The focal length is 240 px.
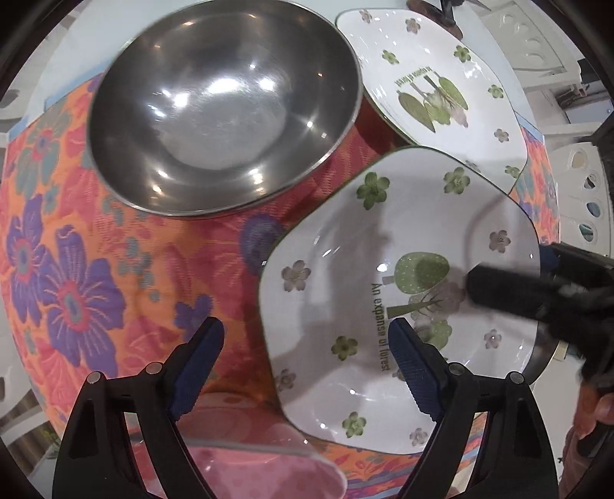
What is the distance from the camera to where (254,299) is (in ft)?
0.431

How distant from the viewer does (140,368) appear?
0.119 meters

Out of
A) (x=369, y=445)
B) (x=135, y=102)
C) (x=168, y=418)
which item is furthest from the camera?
(x=369, y=445)

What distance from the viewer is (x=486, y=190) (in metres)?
0.104

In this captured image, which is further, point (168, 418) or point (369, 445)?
point (369, 445)

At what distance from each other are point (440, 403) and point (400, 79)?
0.206 metres

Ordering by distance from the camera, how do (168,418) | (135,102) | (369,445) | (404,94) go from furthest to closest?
(404,94)
(369,445)
(135,102)
(168,418)

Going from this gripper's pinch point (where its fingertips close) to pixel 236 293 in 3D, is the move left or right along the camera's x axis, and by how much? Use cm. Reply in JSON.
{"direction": "left", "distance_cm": 3.8}

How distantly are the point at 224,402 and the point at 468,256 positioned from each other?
0.178 m

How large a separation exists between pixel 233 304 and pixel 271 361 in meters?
0.039

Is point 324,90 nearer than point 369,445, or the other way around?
point 324,90

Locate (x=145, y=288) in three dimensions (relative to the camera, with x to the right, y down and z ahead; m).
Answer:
(-0.097, 0.020, 0.119)

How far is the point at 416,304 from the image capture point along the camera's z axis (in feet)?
0.443

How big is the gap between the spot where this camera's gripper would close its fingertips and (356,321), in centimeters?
3.3

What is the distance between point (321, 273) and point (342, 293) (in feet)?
0.065

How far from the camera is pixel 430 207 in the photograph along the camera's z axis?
12.2 centimetres

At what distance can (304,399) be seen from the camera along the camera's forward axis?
0.121m

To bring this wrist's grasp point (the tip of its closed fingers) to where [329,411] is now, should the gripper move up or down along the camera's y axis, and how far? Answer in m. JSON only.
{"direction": "down", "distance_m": 0.063}

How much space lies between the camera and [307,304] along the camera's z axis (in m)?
0.126

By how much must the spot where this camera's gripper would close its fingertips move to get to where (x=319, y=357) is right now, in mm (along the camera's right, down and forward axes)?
(9, 26, 1)

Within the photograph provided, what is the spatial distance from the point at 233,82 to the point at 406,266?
5.65 inches

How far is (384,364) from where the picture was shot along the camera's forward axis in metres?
0.138

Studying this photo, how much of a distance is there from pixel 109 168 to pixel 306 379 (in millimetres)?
143

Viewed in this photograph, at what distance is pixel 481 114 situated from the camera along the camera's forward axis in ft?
0.483

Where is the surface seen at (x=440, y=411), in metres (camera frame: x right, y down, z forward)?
(0.044, 0.051, 0.055)

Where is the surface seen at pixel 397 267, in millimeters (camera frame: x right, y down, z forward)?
(55, 7, 133)

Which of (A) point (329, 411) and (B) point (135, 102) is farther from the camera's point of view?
(A) point (329, 411)
